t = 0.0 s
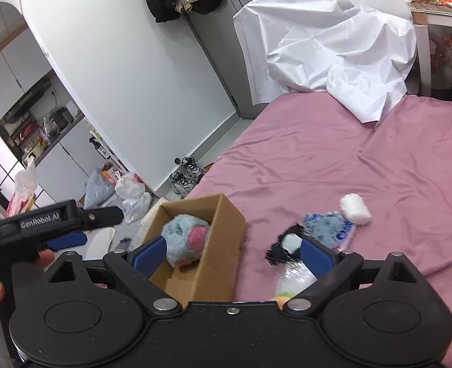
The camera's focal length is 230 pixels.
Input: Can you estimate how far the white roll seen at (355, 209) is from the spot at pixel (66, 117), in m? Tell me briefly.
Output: That's roughly 2.790 m.
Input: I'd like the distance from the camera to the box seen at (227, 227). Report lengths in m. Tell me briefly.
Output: About 0.357 m.
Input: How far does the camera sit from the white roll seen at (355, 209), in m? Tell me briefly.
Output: Close to 0.288 m.
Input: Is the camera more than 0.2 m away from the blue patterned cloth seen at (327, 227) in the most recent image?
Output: yes
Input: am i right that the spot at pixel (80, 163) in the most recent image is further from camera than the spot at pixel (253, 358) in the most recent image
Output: yes
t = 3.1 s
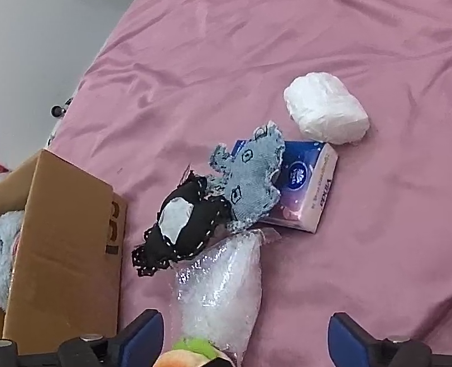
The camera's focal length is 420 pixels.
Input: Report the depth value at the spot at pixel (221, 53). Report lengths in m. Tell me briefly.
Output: That's 0.384 m.
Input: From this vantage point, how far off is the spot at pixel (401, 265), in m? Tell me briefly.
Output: About 0.197 m from the camera.
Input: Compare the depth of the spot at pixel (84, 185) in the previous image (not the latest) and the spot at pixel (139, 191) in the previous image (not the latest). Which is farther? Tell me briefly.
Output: Farther: the spot at pixel (84, 185) in the previous image (not the latest)
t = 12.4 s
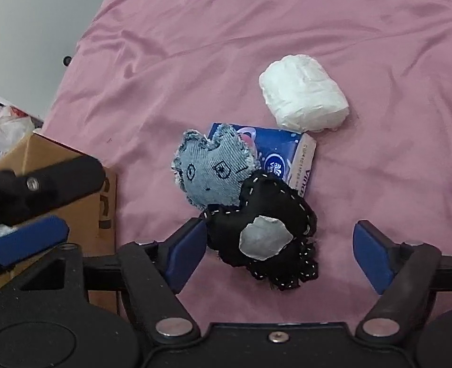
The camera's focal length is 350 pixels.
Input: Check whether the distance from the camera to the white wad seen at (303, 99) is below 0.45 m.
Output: yes
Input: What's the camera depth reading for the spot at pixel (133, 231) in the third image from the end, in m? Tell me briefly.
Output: Close to 1.402 m.
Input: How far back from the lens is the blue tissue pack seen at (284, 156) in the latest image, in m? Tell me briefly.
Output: Estimated at 0.194 m.
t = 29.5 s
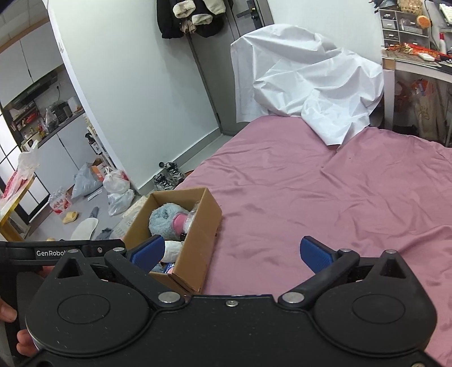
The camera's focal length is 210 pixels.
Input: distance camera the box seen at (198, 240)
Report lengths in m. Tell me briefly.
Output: It's about 0.354 m away.
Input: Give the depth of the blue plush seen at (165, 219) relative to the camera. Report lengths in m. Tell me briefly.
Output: It's about 0.426 m away.
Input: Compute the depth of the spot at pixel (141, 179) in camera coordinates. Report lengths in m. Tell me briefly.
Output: That's 1.488 m.
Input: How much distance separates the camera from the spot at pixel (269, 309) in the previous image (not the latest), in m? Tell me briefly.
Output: That's 0.199 m.
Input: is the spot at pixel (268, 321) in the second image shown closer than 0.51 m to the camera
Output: yes
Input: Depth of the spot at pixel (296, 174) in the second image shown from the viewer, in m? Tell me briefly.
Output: Approximately 0.239 m.
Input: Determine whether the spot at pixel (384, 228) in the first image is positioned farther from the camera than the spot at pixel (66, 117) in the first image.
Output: no
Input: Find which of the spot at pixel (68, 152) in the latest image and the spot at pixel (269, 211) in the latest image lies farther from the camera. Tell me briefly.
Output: That would be the spot at pixel (68, 152) in the latest image.
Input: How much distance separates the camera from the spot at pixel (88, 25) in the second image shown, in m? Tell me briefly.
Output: I'd estimate 1.490 m.
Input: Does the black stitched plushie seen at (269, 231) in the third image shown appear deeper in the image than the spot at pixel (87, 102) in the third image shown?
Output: no
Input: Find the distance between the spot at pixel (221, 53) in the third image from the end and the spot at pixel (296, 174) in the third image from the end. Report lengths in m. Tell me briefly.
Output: roughly 0.192 m
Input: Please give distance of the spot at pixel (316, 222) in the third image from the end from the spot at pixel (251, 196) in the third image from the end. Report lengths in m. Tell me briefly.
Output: Just about 0.042 m.
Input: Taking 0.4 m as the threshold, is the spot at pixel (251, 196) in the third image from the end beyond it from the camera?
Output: no
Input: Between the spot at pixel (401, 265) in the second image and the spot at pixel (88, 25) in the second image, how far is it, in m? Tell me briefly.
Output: Roughly 1.583 m.
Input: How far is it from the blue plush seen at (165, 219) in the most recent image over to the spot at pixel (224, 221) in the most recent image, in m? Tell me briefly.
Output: approx 0.129 m
